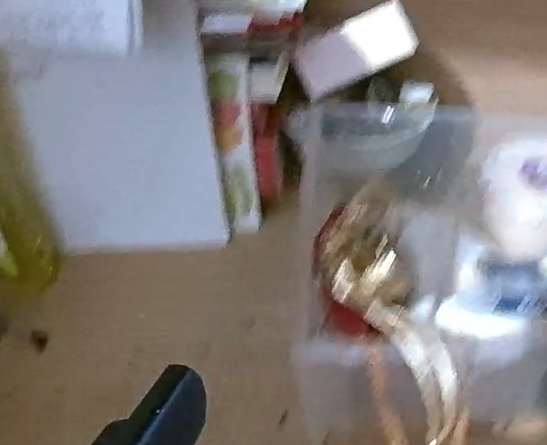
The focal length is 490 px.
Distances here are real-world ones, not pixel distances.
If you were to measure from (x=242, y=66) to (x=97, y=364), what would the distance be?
0.174 metres

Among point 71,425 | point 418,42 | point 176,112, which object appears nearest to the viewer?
point 71,425

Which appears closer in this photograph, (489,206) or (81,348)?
(489,206)

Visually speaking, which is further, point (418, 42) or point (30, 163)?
point (418, 42)

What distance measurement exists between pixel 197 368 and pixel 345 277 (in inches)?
4.45

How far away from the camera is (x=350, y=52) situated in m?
0.277

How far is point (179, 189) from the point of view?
10.99 inches

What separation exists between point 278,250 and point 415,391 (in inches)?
5.73

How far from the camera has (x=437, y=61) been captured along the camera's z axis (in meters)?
0.347

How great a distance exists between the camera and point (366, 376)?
0.494 feet

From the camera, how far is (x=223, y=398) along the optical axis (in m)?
0.219

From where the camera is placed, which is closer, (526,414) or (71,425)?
(526,414)

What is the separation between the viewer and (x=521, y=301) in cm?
15.5

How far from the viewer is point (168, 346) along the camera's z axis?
246mm

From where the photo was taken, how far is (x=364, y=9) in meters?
0.326

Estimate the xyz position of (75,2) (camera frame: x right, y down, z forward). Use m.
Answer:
(-0.085, -0.086, 0.171)

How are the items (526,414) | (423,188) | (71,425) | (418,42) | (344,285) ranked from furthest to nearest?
1. (418,42)
2. (423,188)
3. (71,425)
4. (526,414)
5. (344,285)

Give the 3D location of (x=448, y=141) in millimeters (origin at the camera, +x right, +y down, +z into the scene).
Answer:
(102, -49, 270)

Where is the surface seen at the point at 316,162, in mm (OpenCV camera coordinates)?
(19, -27, 219)

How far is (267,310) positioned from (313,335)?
0.358 feet

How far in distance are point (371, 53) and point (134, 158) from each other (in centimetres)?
15.1

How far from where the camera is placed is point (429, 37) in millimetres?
336

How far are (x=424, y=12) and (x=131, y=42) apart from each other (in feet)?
0.785
